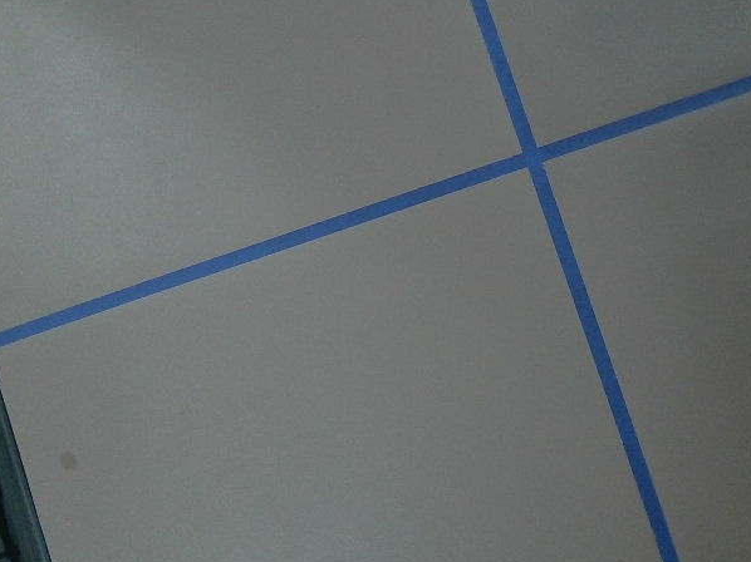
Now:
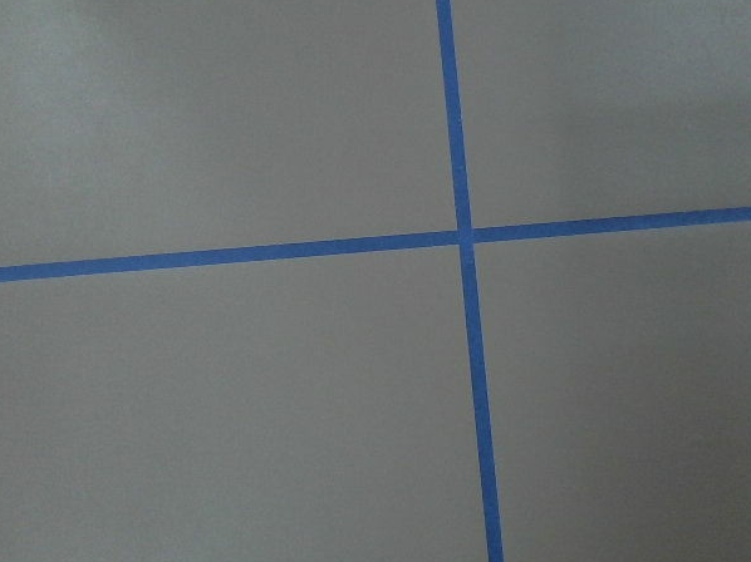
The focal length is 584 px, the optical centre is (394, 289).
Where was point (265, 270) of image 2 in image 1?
[340, 241]
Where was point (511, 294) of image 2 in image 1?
[593, 204]
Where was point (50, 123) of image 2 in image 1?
[99, 150]
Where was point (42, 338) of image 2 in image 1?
[146, 357]
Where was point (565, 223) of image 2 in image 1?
[633, 118]
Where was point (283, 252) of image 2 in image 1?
[353, 219]
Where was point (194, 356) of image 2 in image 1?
[293, 341]
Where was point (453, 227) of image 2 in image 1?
[518, 151]
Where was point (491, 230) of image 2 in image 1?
[557, 144]
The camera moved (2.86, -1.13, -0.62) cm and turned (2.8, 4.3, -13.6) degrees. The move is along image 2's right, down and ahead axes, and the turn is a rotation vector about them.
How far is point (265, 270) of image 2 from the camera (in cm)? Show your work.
Same point in image 1: (340, 241)
Lens distortion: small
Corrected for the turn = (340, 241) rotated by (-2.8, -4.3, 13.6) degrees = (306, 252)
Disparity in x = 306 − 265 = 41 px
Pixels from centre = 306 − 394 = -88 px
Depth = (focal length × move right − pixels from centre × move ahead) / disparity = (584 × 2.86 − (-88) × (-0.62)) / 41 = (1670.24 − 54.56) / 41 = 1615.68 / 41 = 39.4 cm
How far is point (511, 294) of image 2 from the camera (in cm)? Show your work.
Same point in image 1: (593, 204)
Lens distortion: small
Corrected for the turn = (593, 204) rotated by (-2.8, -4.3, 13.6) degrees = (555, 277)
Disparity in x = 555 − 511 = 44 px
Pixels from centre = 555 − 394 = 161 px
Depth = (focal length × move right − pixels from centre × move ahead) / disparity = (584 × 2.86 − 161 × (-0.62)) / 44 = (1670.24 − (-99.82)) / 44 = 1770.06 / 44 = 40.2 cm
